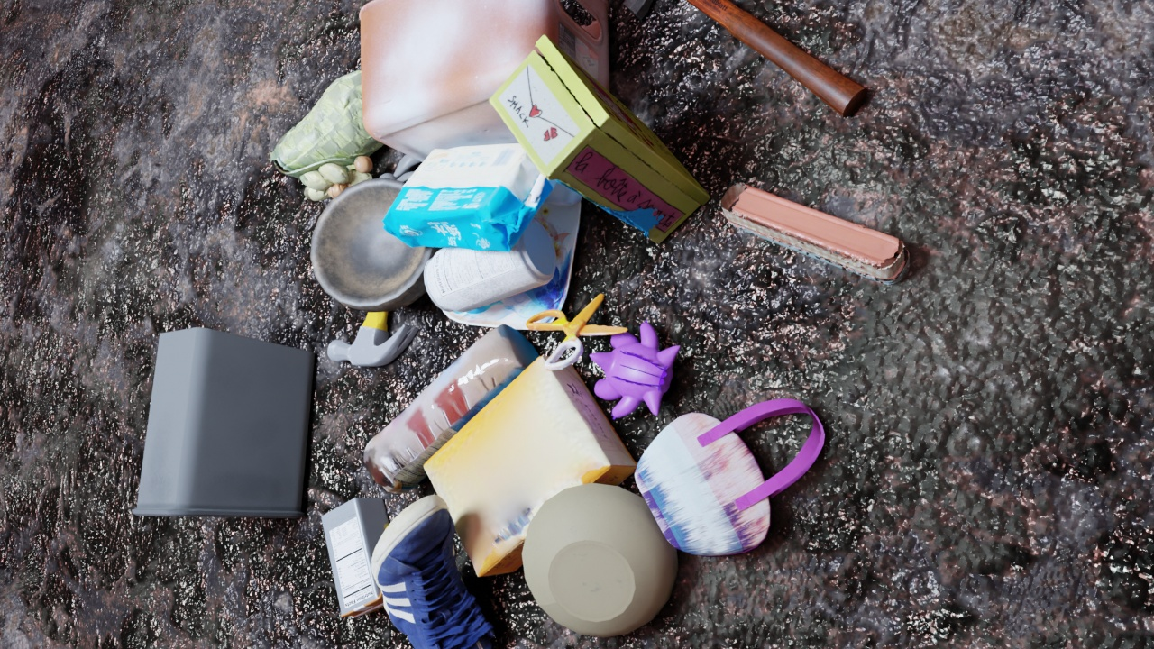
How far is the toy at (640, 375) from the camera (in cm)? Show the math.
Edge pixels: (650, 324), (650, 410)
True size across the line of sight ≈ 8.7 cm
Apparent size = 410 - 324 = 86 px
Focal length ≈ 830 px
Depth = focal length · true size / apparent size = 830 · 8.7 / 86 = 84.0 cm
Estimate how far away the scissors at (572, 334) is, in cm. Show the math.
Edge pixels: (545, 366), (627, 329)
True size across the line of sight ≈ 9.4 cm
Apparent size = √((627 - 545)² + (366 - 329)²) = 90 px
Depth = focal length · true size / apparent size = 830 · 9.4 / 90 = 86.7 cm
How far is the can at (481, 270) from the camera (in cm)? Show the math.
Edge pixels: (425, 289), (554, 248)
True size across the line of sight ≈ 15.0 cm
Apparent size = √((554 - 425)² + (289 - 248)²) = 135 px
Depth = focal length · true size / apparent size = 830 · 15.0 / 135 = 92.2 cm
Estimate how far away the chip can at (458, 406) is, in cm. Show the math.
Edge pixels: (375, 481), (522, 334)
True size across the line of sight ≈ 23.5 cm
Apparent size = √((522 - 375)² + (481 - 334)²) = 208 px
Depth = focal length · true size / apparent size = 830 · 23.5 / 208 = 93.8 cm
